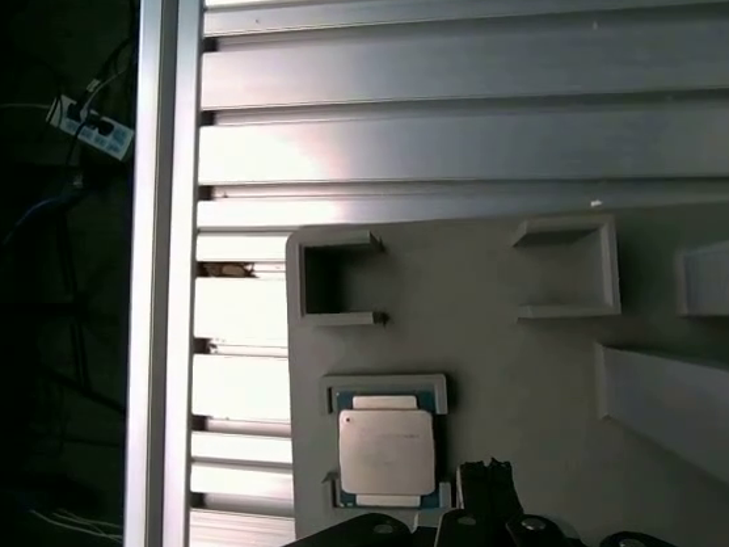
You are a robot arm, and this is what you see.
<question>whats closer to the camera the cpu at pixel (386, 449) or point (58, 264)</question>
<answer>cpu at pixel (386, 449)</answer>
<question>Next: depth of point (202, 377) minus depth of point (612, 479). Use m. Leave out the unit.</question>
<answer>0.038</answer>
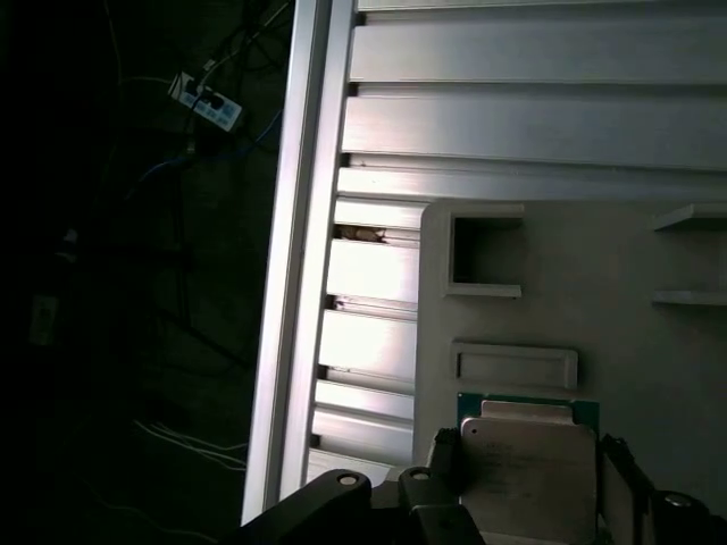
<question>whats closer to the camera point (175, 353) or point (385, 340)</question>
<answer>point (385, 340)</answer>
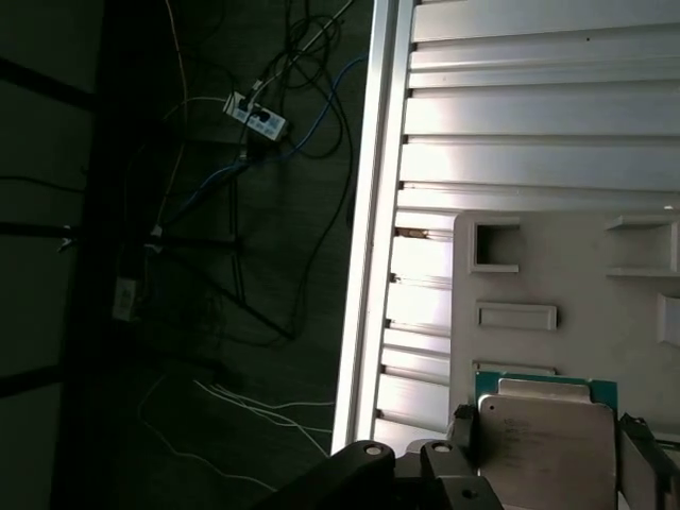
<question>whats closer to the camera the grey plastic tray at pixel (574, 276) or the cpu at pixel (547, 420)</question>
<answer>cpu</answer>
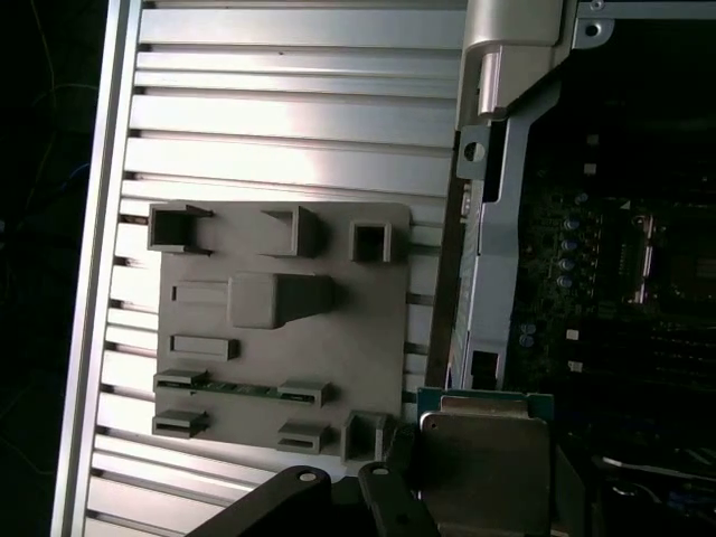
<question>whats closer to the camera the tray at pixel (280, 324) or point (406, 267)</question>
<answer>tray at pixel (280, 324)</answer>
